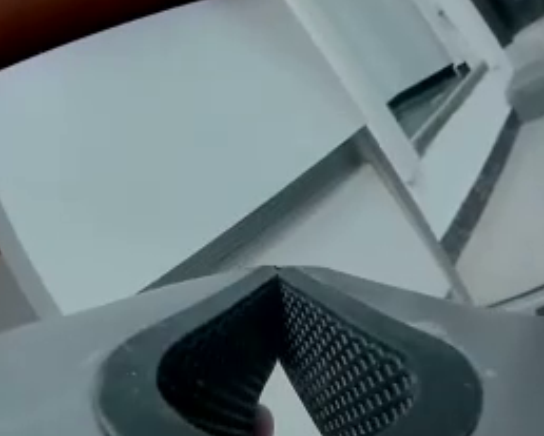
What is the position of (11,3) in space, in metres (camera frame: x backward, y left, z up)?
(-0.103, 0.129, 0.092)

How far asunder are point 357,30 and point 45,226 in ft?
6.881

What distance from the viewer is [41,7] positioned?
11.8 centimetres

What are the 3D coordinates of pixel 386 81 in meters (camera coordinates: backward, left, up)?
(-1.851, -0.756, 0.846)

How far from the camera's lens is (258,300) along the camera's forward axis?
0.349 feet

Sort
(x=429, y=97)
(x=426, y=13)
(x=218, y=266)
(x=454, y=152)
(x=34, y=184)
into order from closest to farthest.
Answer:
(x=34, y=184), (x=218, y=266), (x=454, y=152), (x=426, y=13), (x=429, y=97)

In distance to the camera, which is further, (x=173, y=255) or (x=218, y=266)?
(x=218, y=266)

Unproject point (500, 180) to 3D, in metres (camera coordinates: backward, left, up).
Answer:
(-1.041, -0.837, 0.088)

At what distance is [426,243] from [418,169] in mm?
712

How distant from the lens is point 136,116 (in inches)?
5.22

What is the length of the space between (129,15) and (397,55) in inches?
76.41

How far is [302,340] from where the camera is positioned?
10.8cm

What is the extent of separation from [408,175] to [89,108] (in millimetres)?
847

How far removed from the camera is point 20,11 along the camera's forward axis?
4.42 inches

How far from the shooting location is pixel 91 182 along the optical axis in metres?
0.124

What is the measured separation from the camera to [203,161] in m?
0.146

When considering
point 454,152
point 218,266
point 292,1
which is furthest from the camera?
point 454,152

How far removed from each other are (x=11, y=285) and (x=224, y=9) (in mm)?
360

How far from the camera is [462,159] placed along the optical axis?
96.4 centimetres

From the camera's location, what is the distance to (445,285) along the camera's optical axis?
23.8 cm

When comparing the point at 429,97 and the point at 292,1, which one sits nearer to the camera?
the point at 292,1

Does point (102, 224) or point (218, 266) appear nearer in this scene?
point (102, 224)

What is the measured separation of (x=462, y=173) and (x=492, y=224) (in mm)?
185
